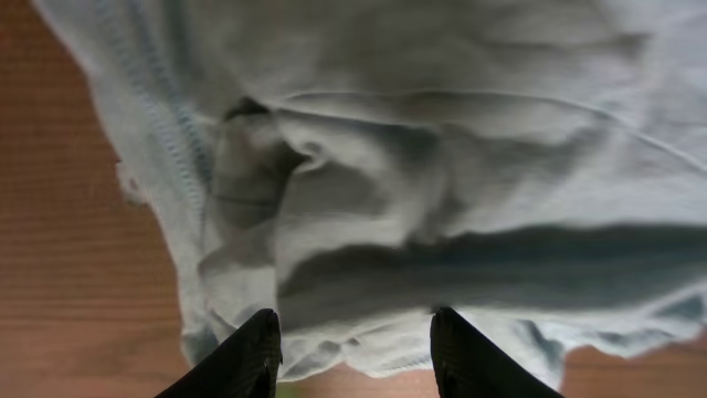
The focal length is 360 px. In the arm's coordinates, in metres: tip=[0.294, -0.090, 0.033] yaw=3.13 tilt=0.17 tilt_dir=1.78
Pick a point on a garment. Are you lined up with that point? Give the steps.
Garment: at (401, 156)
Where the gripper would land: (351, 294)
Gap right in the picture ≈ 0.013 m
Gap up in the picture ≈ 0.038 m
Picture right, in the arm's axes = (cos(yaw), sin(yaw)) = (cos(3.13), sin(3.13)) = (-1.000, 0.012)
Picture up, in the arm's axes = (-sin(yaw), cos(yaw)) = (-0.012, -1.000)
Move = gap right * picture right + gap up * picture up = 0.013 * (-1.000, 0.012) + 0.038 * (-0.012, -1.000) = (-0.013, -0.038) m
Target = tip + move = (0.294, -0.090) + (-0.013, -0.038) = (0.281, -0.128) m
Length of the move = sqrt((-0.013)^2 + (-0.038)^2) = 0.040 m
Lined up (within 0.02 m)? 0.040 >= 0.02, so no
